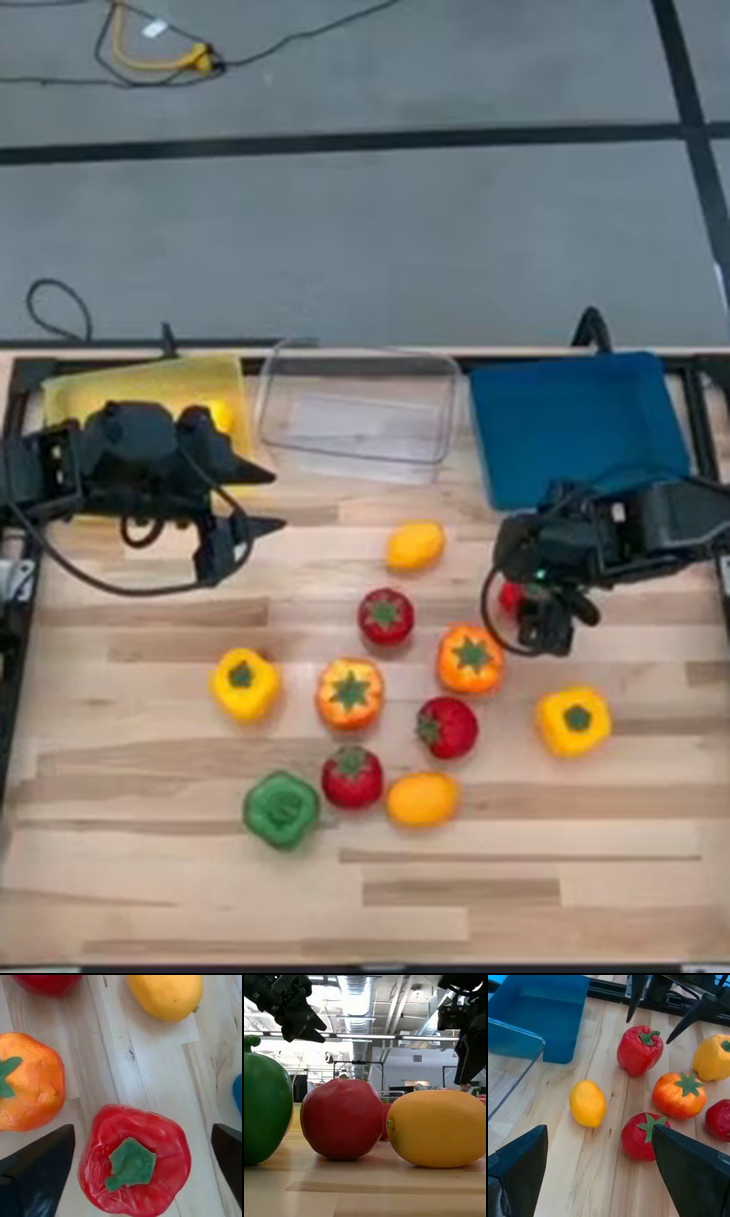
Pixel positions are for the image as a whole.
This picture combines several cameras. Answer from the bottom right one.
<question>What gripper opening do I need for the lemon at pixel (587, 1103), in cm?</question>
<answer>5.4 centimetres.</answer>
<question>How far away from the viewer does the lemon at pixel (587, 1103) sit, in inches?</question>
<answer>12.5 inches.</answer>
